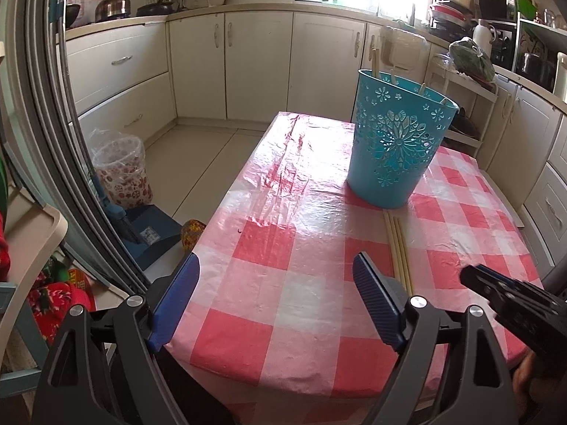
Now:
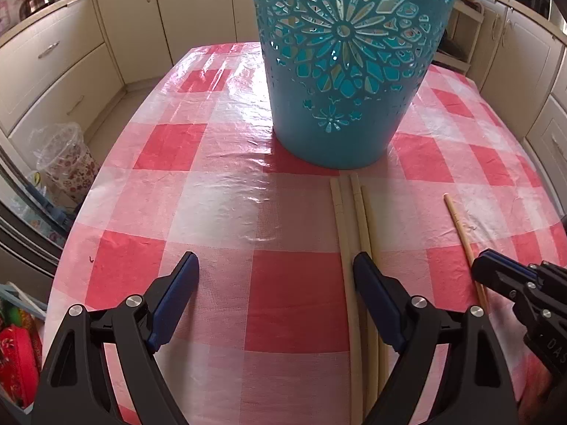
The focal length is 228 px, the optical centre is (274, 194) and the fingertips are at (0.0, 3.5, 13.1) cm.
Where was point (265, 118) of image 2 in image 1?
[342, 175]
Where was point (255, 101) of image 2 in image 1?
[334, 163]
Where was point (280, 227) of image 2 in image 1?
[357, 229]
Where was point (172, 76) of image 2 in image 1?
[272, 131]
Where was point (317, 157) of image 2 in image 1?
[373, 199]
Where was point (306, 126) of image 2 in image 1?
[371, 182]
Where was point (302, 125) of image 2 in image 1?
[369, 181]
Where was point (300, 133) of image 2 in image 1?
[366, 185]
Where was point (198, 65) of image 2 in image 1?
[289, 127]
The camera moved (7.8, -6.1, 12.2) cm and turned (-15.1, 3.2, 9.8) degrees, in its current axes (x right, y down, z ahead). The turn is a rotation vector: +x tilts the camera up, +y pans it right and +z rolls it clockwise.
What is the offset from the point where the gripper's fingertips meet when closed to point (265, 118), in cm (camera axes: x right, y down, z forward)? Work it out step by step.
Same point in image 1: (342, 175)
Lens distortion: small
Without the rotation = (342, 175) rotated by (15.1, -3.2, -9.8) degrees = (323, 102)
Disparity in x = 323 - 265 = 58 px
Pixels from centre = 323 - 274 = 49 px
Depth = (focal length * move right - pixels from centre * move ahead) / disparity = (228 * 7.8 - 49 * 12.2) / 58 = (1778.4 - 597.8) / 58 = 1180.6 / 58 = 20.4 cm
Right of the camera ≈ -0.8 cm
Down from the camera ≈ -7.0 cm
Offset = (right, down, depth) - fingertips = (-0.8, -7.0, 20.4) - (0.0, 3.5, 13.1) = (-0.8, -10.5, 7.3) cm
Between the fingers? no
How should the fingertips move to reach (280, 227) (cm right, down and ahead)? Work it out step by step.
Same point in image 1: (357, 229)
Lens distortion: small
Without the rotation = (357, 229) rotated by (15.1, -3.2, -9.8) degrees = (343, 155)
Disparity in y = 155 - 227 = -72 px
Pixels from centre = 155 - 194 = -39 px
Depth = (focal length * move down - pixels from centre * move ahead) / disparity = (228 * (-6.1) - (-39) * 12.2) / (-72) = (-1390.8 - (-475.8)) / (-72) = -915 / (-72) = 12.7 cm
Right of the camera = (x - centre x) * depth / focal length = (280 - 274) * 12.7 / 228 = 0.3 cm
Down from the camera = (y - centre y) * depth / focal length = (227 - 194) * 12.7 / 228 = 1.8 cm
Offset = (right, down, depth) - fingertips = (0.3, 1.8, 12.7) - (0.0, 3.5, 13.1) = (0.3, -1.7, -0.4) cm
Between the fingers? maybe
